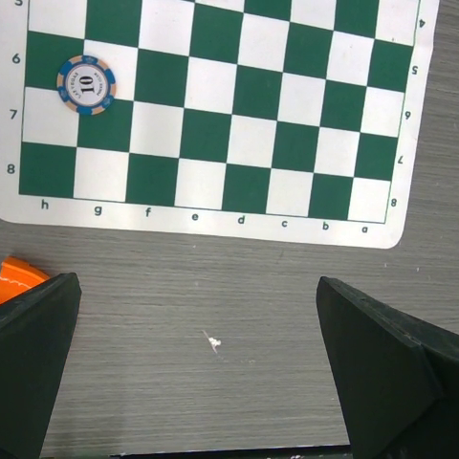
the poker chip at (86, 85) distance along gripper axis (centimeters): 18.1
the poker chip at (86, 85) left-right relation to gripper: left
